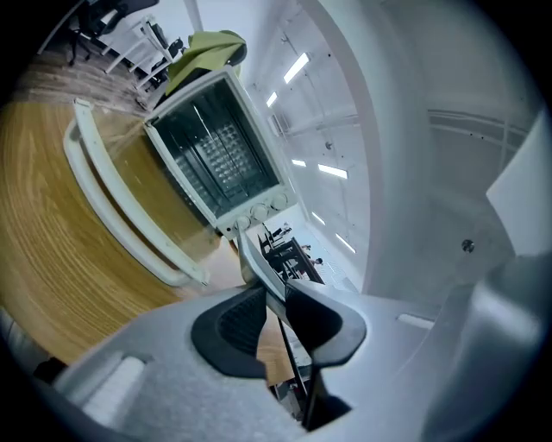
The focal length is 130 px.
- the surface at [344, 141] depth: 278 centimetres.
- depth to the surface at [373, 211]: 160 centimetres.
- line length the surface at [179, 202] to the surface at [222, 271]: 21 centimetres.
